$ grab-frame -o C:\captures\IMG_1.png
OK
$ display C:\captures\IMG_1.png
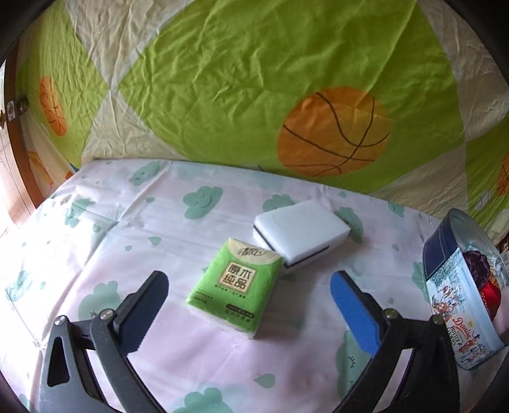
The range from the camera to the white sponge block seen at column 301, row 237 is 168 millimeters.
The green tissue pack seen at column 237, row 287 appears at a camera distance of 125 millimeters.
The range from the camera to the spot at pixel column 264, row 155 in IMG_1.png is 256 millimeters.
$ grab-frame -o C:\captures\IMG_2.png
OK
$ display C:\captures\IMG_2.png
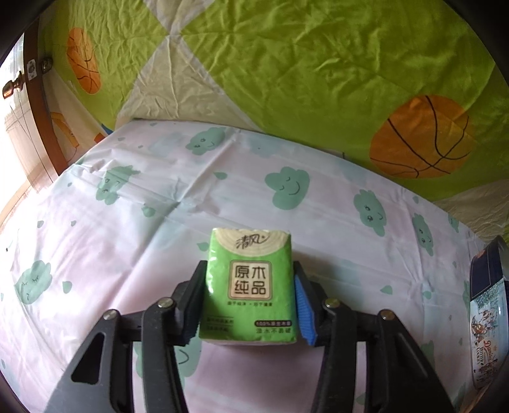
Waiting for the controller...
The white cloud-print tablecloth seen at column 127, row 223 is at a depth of 143 millimeters.
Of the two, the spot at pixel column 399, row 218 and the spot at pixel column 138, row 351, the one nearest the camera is the spot at pixel column 138, row 351.
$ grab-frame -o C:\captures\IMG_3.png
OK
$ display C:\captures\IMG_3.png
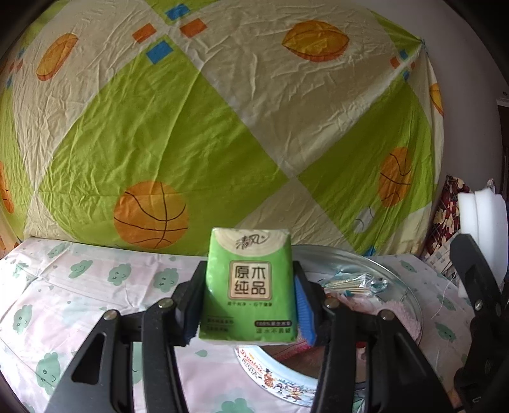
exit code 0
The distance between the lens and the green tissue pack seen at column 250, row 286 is 96 millimeters.
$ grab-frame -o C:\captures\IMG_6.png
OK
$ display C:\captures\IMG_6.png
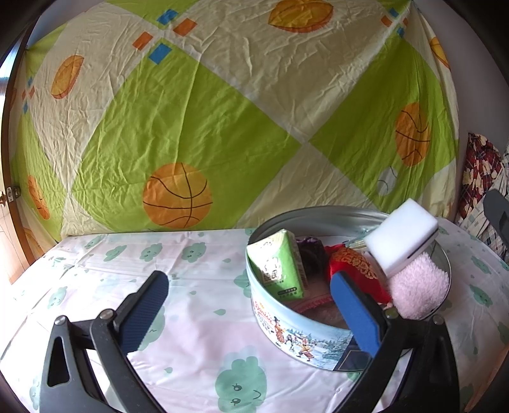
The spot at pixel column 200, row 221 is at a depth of 404 millimeters.
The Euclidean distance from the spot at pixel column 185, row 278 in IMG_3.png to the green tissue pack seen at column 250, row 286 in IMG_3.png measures 259 millimeters.
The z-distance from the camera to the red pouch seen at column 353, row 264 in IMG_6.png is 169 millimeters.
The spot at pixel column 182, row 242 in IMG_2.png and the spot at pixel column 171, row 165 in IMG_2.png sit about 102 millimeters from each other.
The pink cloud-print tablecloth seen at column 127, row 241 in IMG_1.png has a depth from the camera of 172 millimeters.
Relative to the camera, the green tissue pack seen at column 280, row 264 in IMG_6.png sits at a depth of 175 millimeters.
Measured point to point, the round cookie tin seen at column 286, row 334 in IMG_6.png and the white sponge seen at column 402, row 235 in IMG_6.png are 160 millimeters apart.
